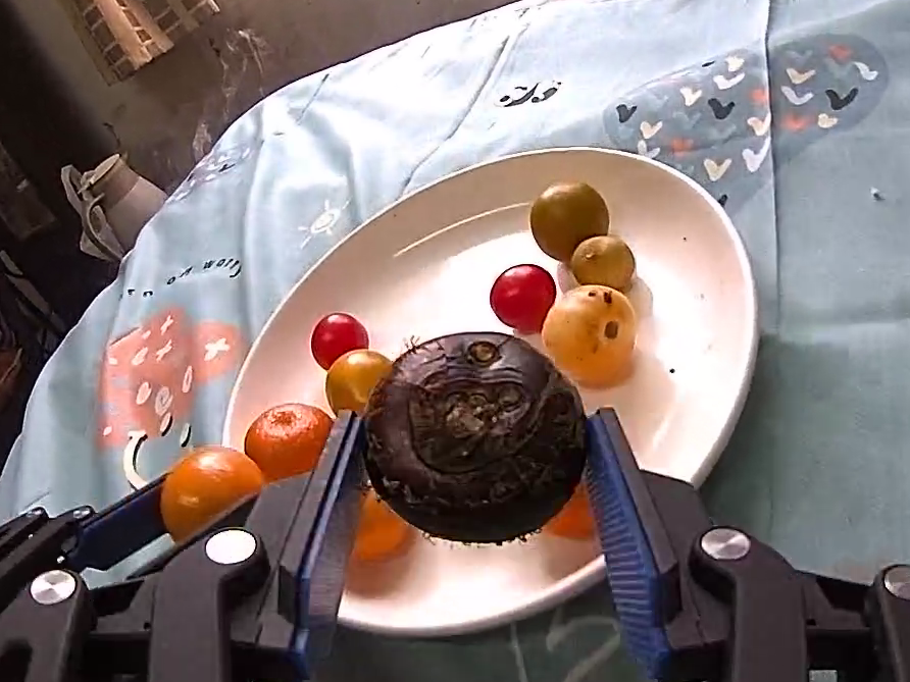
teleop here, will the dark brown round fruit fit between the pads at 2 cm open?
1) No 2) Yes
Answer: 1
What's the range from the camera to the plate?
1) 23 cm 2) 14 cm 3) 8 cm
Answer: 1
